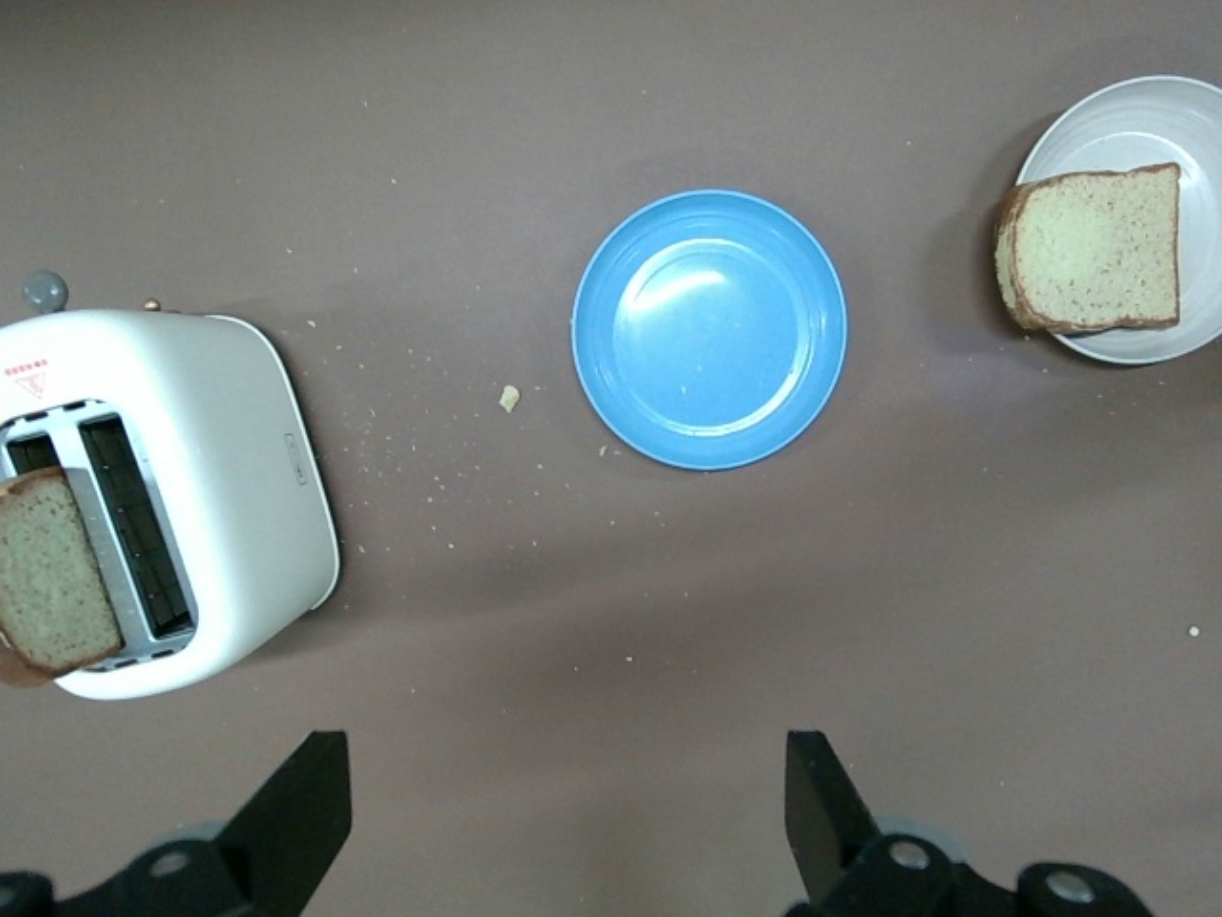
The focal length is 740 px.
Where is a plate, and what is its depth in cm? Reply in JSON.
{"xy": [711, 323], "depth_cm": 54.4}
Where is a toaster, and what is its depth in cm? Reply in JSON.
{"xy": [167, 415], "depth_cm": 40.4}
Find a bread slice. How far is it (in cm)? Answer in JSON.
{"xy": [1089, 239], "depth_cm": 51.2}
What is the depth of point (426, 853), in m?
0.612
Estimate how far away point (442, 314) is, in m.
0.552
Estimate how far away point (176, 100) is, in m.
0.530
